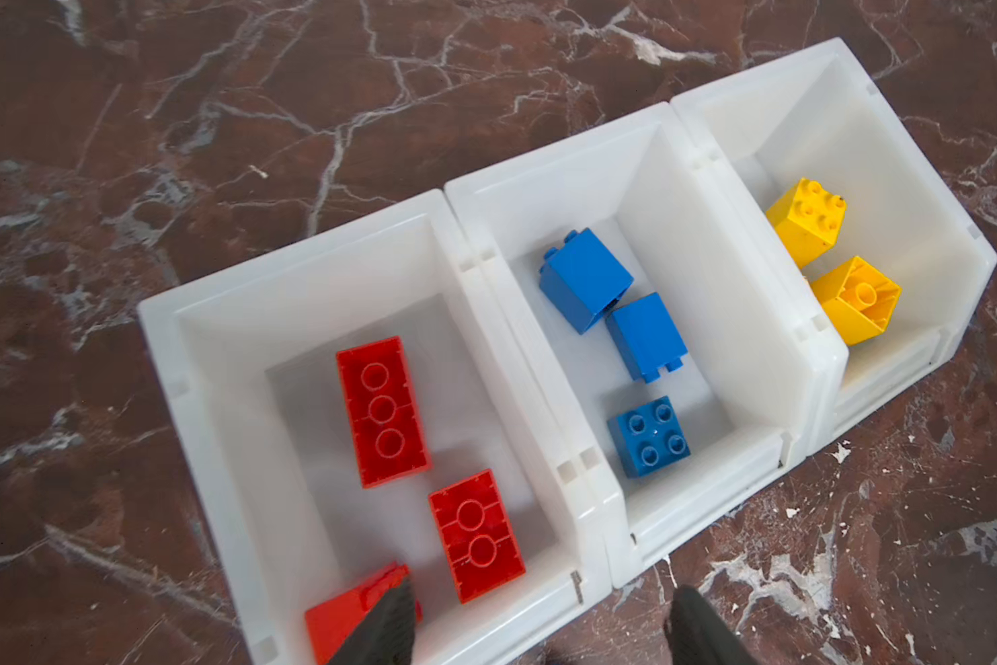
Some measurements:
Your fingertips get to the blue bin at pixel (x=687, y=282) if you move the hand 8.4 cm to the right, 0.7 cm up and 18.1 cm forward.
For alignment with the red bin at pixel (x=177, y=345), the direction of travel is left.
The picture puts the red bin at pixel (x=177, y=345) at a depth of 16.5 cm.
